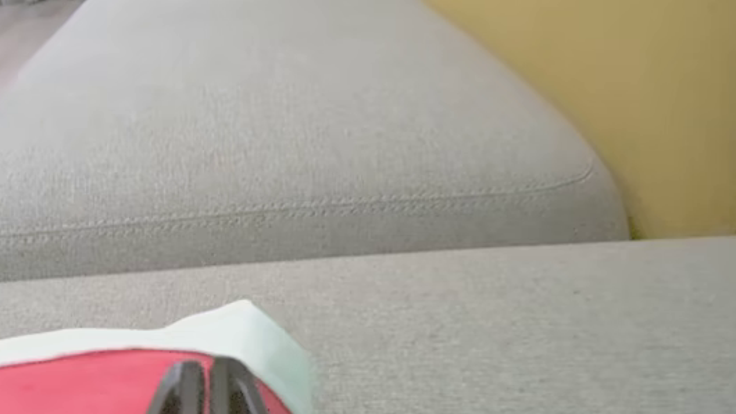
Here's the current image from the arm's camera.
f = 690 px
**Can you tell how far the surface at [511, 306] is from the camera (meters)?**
0.297 meters from the camera.

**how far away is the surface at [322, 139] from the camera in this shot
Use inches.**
20.8 inches.

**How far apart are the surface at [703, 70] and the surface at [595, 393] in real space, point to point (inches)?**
That's roughly 13.2 inches.

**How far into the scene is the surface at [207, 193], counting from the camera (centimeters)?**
Approximately 48.0 centimeters.

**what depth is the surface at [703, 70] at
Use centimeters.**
Looks like 51.4 centimeters.

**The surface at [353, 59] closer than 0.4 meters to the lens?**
no

